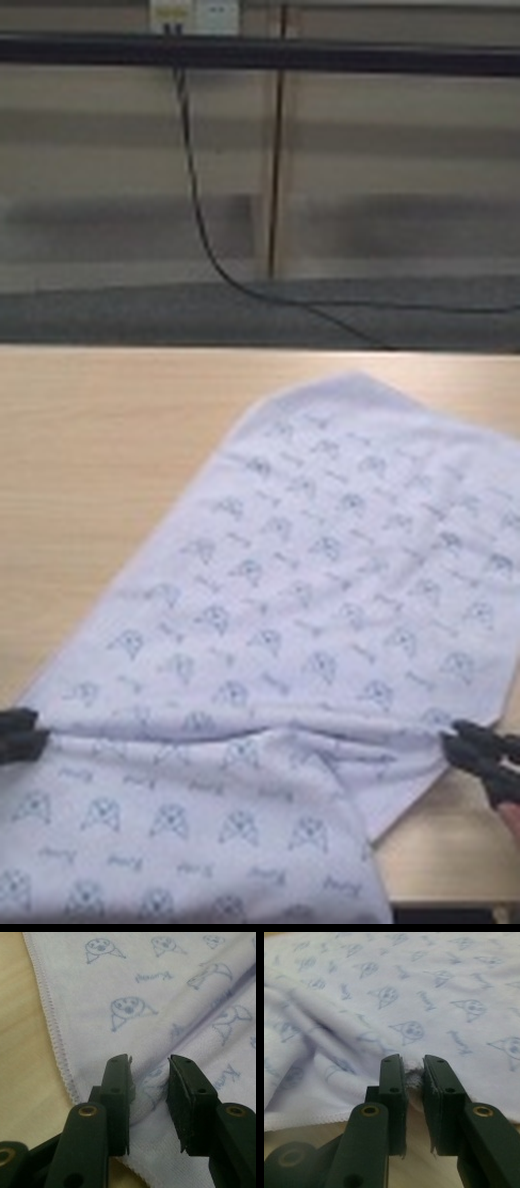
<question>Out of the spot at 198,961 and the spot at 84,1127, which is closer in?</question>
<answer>For the spot at 198,961 versus the spot at 84,1127, closer to the camera is the spot at 84,1127.</answer>
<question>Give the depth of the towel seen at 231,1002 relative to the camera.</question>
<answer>The towel seen at 231,1002 has a depth from the camera of 159mm.</answer>
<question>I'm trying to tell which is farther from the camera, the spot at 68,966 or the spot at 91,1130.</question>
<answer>Of the spot at 68,966 and the spot at 91,1130, the more distant from the viewpoint is the spot at 68,966.</answer>
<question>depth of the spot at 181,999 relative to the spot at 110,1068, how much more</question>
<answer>The depth of the spot at 181,999 exceeds that of the spot at 110,1068 by 50mm.</answer>
